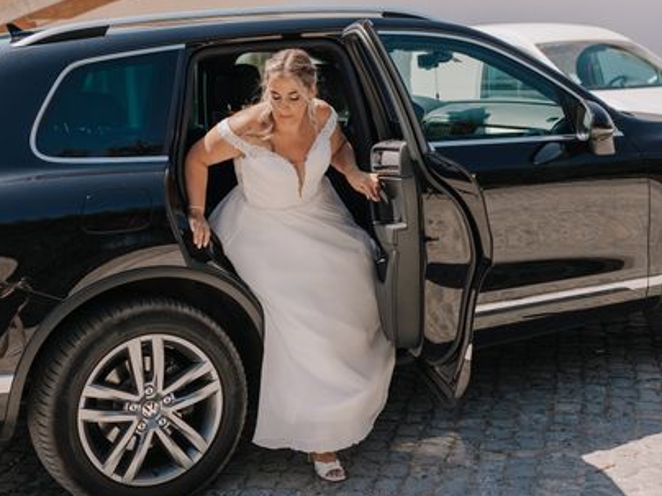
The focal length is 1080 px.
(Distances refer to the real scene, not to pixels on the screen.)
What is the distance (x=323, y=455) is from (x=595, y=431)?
1.18 meters

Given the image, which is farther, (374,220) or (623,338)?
(623,338)

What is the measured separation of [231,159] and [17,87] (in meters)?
0.94

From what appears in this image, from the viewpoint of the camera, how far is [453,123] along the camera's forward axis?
4571 millimetres

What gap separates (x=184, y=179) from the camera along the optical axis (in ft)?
12.9

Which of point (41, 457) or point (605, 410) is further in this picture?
point (605, 410)

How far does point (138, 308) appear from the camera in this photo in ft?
12.2

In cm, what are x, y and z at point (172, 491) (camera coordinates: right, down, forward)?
(-57, 87, 392)

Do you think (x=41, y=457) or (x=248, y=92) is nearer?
(x=41, y=457)

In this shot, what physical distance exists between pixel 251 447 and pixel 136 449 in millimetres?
721

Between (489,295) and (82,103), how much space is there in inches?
72.0

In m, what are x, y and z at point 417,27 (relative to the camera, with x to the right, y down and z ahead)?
(0.36, -0.93, 4.52)

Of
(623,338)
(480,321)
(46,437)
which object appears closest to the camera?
(46,437)

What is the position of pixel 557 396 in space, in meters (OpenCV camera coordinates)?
(1.01, 0.66, 4.90)

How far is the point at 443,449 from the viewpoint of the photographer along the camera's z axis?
4.37 meters

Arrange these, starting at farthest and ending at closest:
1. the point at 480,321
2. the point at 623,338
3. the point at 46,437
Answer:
1. the point at 623,338
2. the point at 480,321
3. the point at 46,437

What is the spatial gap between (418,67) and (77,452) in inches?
85.2

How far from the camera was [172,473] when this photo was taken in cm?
391

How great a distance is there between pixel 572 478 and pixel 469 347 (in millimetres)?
650

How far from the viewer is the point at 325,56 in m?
4.47

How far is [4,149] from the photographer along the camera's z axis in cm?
359

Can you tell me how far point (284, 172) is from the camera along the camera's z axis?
4005mm

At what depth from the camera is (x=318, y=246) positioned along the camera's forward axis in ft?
13.4
